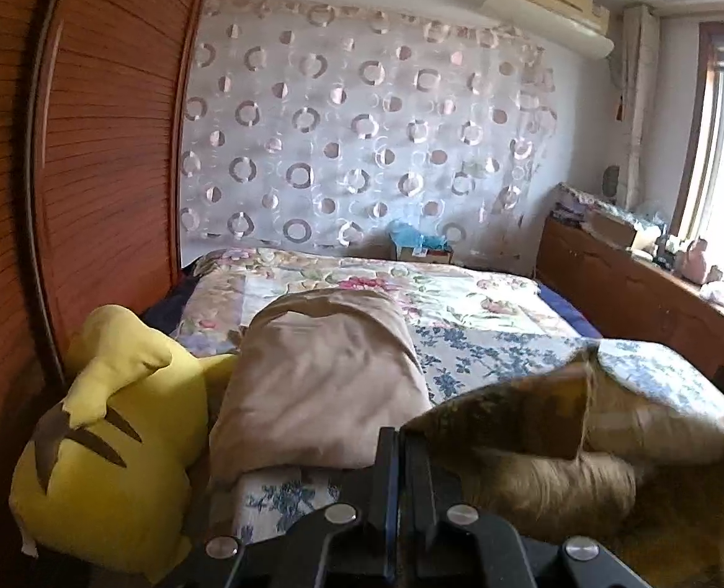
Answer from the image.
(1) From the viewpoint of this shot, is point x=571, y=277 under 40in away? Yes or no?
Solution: no
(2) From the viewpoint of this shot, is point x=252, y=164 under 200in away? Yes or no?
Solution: yes
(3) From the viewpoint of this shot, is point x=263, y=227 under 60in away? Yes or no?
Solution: no
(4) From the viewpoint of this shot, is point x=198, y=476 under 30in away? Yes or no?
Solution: yes
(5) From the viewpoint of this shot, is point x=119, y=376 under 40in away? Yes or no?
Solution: yes
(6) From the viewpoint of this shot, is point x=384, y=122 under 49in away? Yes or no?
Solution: no
